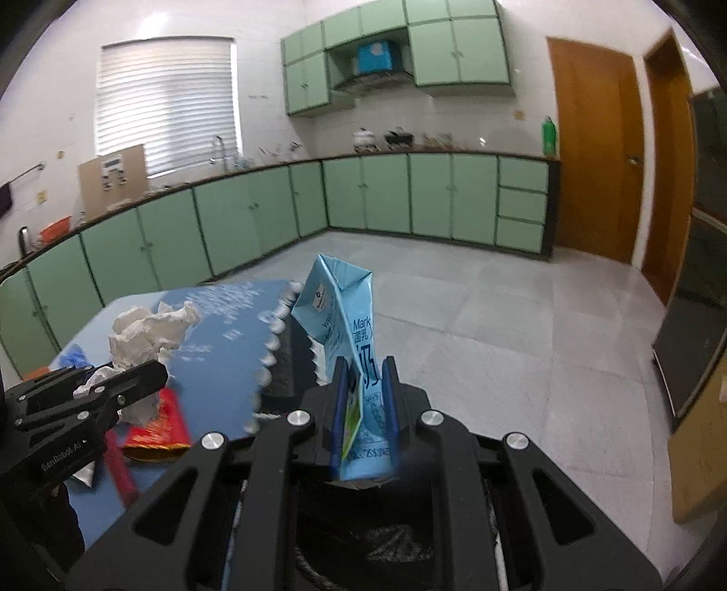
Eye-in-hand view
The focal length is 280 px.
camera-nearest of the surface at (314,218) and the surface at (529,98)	The surface at (529,98).
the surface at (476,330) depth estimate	1.2 m.
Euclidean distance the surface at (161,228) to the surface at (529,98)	3.0 m.
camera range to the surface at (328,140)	2.9 m.
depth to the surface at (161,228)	1.4 m.
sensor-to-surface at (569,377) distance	0.8 m.
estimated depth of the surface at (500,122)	1.9 m.
